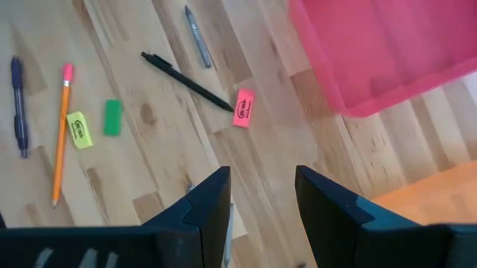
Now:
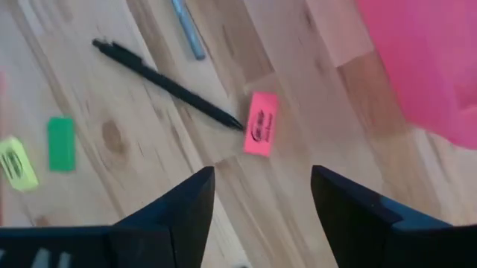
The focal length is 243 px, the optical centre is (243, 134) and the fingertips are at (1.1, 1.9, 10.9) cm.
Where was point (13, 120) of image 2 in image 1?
[80, 99]
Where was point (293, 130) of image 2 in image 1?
[263, 112]
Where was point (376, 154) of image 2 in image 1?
[312, 129]
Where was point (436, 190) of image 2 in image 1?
[348, 151]
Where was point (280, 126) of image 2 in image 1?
[255, 109]
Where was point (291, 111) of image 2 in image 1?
[262, 100]
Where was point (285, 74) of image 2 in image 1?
[259, 78]
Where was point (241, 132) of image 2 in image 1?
[231, 112]
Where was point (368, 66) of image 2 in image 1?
[308, 76]
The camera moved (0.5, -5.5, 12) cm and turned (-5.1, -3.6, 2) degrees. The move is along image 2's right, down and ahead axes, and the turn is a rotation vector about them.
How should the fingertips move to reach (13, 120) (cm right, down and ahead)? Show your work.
In image 1: (80, 99)
Lens distortion: small
Corrected for the turn = (80, 99) rotated by (5.1, 3.6, -2) degrees = (98, 84)
Disparity in x = 98 - 13 = 85 px
Pixels from centre = 98 - 243 = -145 px
Depth = (focal length * move right - pixels from centre * move ahead) / disparity = (243 * 0.5 - (-145) * 12) / 85 = (121.5 - (-1740)) / 85 = 1861.5 / 85 = 21.9 cm
Right of the camera ≈ -21.1 cm
Down from the camera ≈ -1.3 cm
From the fingertips = (right, down, depth) - fingertips = (-21.1, -1.3, 21.9) - (1.1, 1.9, 10.9) = (-22.2, -3.2, 11.0) cm
Between the fingers? no
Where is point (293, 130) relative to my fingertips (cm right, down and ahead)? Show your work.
In image 1: (263, 112)
Lens distortion: small
Corrected for the turn = (263, 112) rotated by (5.1, 3.6, -2) degrees = (278, 89)
Disparity in y = 89 - 130 = -41 px
Pixels from centre = 89 - 134 = -45 px
Depth = (focal length * move down - pixels from centre * move ahead) / disparity = (243 * (-5.5) - (-45) * 12) / (-41) = (-1336.5 - (-540)) / (-41) = -796.5 / (-41) = 19.4 cm
Right of the camera = (x - centre x) * depth / focal length = (293 - 243) * 19.4 / 243 = 4.0 cm
Down from the camera = (y - centre y) * depth / focal length = (130 - 134) * 19.4 / 243 = -0.3 cm
From the fingertips = (right, down, depth) - fingertips = (4.0, -0.3, 19.4) - (1.1, 1.9, 10.9) = (2.9, -2.2, 8.5) cm
Between the fingers? no
